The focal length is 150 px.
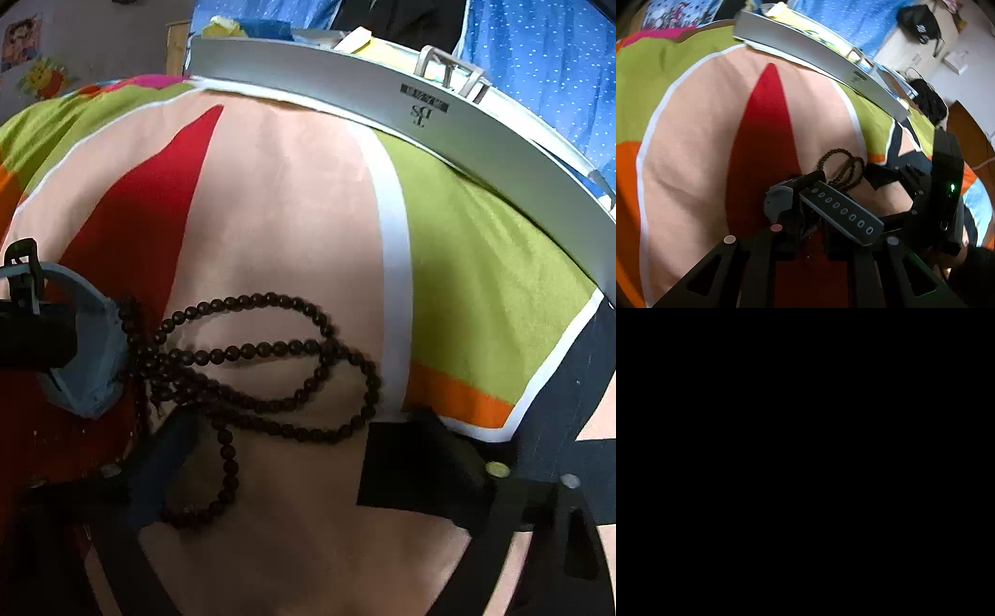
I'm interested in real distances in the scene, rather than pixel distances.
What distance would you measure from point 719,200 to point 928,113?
1.176 m

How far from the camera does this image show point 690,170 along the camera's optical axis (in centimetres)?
8.9

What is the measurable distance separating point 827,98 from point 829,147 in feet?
0.206

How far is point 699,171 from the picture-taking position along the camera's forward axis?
0.307ft

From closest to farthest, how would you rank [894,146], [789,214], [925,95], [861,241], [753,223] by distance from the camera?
1. [861,241]
2. [789,214]
3. [753,223]
4. [894,146]
5. [925,95]

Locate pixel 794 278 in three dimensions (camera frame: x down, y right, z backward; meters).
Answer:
(0.105, -0.010, -0.097)

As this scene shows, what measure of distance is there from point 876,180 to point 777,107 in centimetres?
17.5

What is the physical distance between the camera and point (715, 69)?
0.113 metres

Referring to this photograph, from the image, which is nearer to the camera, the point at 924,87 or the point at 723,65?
the point at 723,65

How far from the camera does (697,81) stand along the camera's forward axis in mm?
100

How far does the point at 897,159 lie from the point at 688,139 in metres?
0.305

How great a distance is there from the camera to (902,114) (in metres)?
0.252

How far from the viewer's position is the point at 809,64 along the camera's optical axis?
0.172m

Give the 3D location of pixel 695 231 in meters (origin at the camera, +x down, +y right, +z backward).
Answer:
(0.054, -0.079, -0.077)

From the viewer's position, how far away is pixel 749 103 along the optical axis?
13.1cm

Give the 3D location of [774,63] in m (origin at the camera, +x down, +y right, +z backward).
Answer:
(-0.105, -0.037, -0.152)

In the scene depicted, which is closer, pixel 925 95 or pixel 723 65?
pixel 723 65

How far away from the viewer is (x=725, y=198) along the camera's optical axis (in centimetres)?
10.5

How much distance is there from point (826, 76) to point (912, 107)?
0.513 m

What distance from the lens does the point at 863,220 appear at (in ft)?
0.238

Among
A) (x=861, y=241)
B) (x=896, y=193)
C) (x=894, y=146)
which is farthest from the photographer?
(x=894, y=146)

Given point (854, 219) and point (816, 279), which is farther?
point (816, 279)

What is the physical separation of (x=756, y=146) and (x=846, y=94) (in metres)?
0.146
